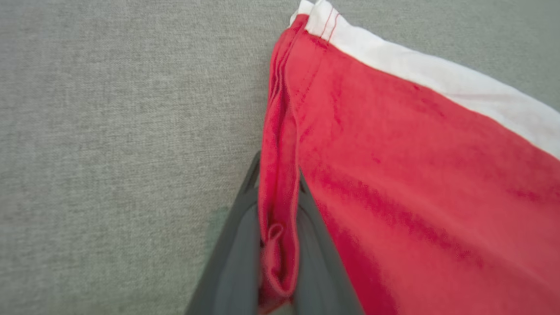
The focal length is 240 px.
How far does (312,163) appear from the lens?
0.356ft

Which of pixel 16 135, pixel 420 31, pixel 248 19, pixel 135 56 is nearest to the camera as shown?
pixel 16 135

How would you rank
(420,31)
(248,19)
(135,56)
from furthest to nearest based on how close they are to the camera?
(420,31), (248,19), (135,56)

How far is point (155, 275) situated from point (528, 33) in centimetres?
35.3

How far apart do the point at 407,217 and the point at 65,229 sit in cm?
14.1

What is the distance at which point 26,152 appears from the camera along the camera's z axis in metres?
0.09

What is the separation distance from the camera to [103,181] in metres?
0.10

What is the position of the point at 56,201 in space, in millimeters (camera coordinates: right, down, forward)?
(-91, 18, 90)

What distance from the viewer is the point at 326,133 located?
116 millimetres

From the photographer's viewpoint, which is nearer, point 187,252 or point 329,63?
point 187,252

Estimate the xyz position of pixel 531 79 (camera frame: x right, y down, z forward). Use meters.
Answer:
(0.203, -0.063, 0.189)

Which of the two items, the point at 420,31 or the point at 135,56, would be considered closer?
the point at 135,56

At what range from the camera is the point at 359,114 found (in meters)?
0.12

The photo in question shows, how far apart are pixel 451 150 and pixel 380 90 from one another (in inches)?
1.88

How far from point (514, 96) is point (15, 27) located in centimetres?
27.9

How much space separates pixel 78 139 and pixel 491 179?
0.663 feet

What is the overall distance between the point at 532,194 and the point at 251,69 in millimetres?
166

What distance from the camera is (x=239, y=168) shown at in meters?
0.11

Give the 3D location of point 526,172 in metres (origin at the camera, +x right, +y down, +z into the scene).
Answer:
(0.135, 0.008, 0.131)

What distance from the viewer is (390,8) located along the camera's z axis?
17.8 cm

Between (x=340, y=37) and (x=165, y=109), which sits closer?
(x=165, y=109)

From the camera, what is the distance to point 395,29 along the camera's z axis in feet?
0.56

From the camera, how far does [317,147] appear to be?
0.11 meters
